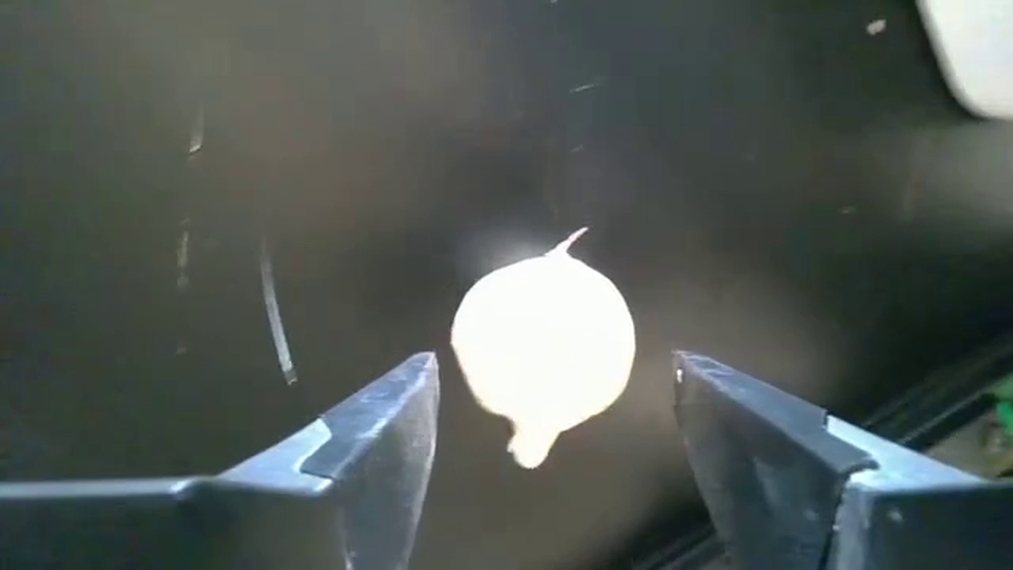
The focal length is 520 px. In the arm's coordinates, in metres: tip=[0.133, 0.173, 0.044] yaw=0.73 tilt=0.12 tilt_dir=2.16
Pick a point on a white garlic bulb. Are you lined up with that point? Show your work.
White garlic bulb: pixel (543, 338)
Spot straight below the gripper: (559, 346)
Error right in the picture ≈ -0.004 m
Error up in the picture ≈ 0.002 m
Picture right, in the arm's axes = (cos(yaw), sin(yaw)) = (cos(0.73), sin(0.73)) = (0.745, 0.667)
Picture up, in the arm's axes = (-sin(yaw), cos(yaw)) = (-0.667, 0.745)
Move = error right · picture right + error up · picture up = -0.004 · (0.745, 0.667) + 0.002 · (-0.667, 0.745) = (-0.004, -0.001) m
Target = tip + move = (0.133, 0.173) + (-0.004, -0.001) = (0.129, 0.172) m
Length of the move = √((-0.004)² + (-0.001)²) = 0.004 m
Lined up (within 0.02 m)? 0.004 < 0.02, so yes
